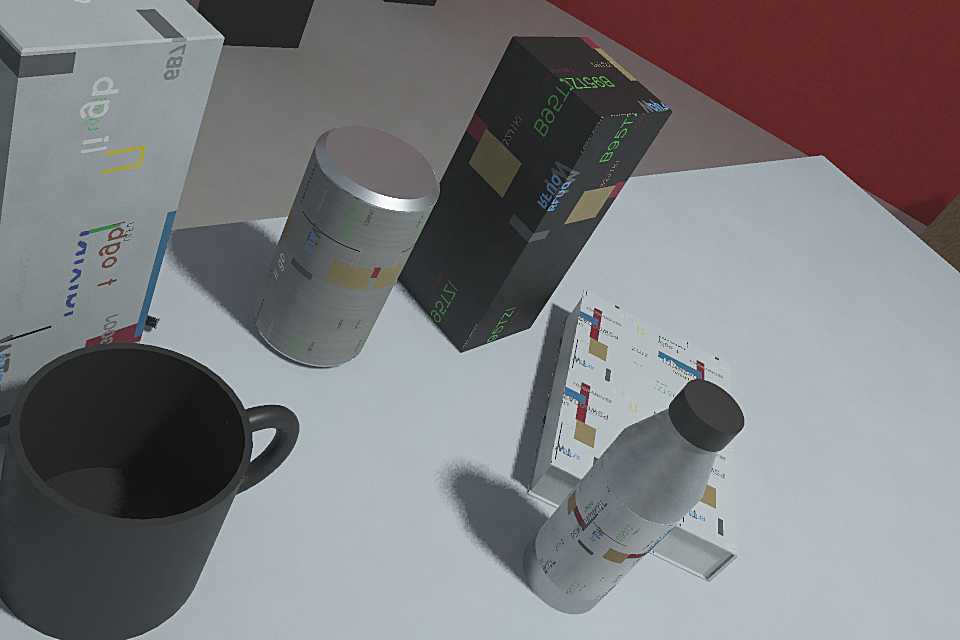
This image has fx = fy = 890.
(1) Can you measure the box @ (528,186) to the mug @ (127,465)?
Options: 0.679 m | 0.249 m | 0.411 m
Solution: 0.249 m
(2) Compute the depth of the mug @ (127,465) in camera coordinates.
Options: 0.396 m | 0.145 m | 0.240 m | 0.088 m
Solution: 0.396 m
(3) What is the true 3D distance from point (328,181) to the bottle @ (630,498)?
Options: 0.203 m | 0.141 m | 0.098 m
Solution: 0.203 m
